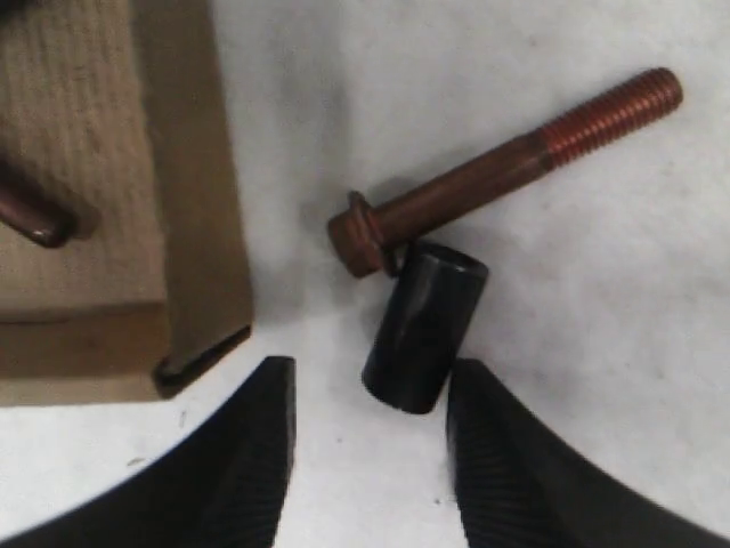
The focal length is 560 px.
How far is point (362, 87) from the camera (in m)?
0.128
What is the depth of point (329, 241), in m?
0.135
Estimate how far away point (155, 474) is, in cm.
7.3
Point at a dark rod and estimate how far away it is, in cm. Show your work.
Location: (33, 216)
Opposite edges: (11, 228), (41, 191)
Apparent span = sqrt((41 - 11)^2 + (228 - 191)^2) = 48 px
Actual span: about 1.1 cm
Distance from the camera = focal length * actual span / apparent span = 560 * 1.1 / 48 = 12.8 cm
